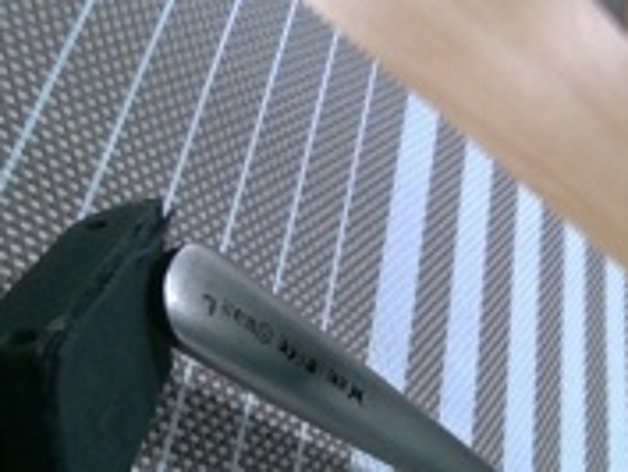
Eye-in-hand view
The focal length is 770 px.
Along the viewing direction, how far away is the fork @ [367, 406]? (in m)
0.117 metres
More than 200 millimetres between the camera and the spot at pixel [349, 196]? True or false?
false
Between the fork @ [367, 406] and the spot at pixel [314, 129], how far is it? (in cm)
6.8 centimetres
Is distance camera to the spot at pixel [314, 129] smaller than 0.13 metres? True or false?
false
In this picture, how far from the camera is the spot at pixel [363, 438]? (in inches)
5.0 inches
